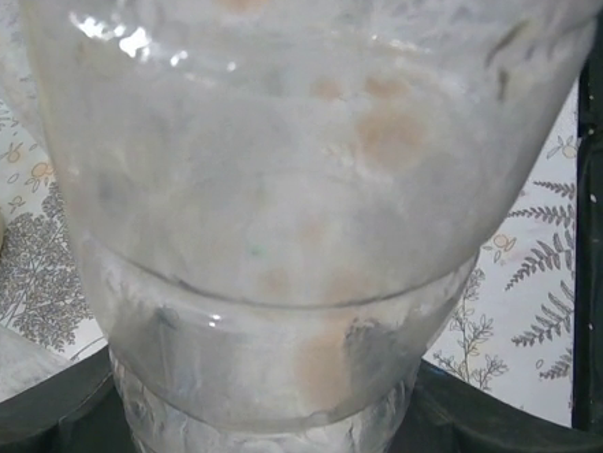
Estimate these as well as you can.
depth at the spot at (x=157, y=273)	6.3 cm
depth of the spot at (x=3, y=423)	7.0 cm
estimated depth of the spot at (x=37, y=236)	31.8 cm
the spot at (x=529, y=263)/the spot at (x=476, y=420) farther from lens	The spot at (x=529, y=263)
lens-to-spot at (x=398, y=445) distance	9.5 cm
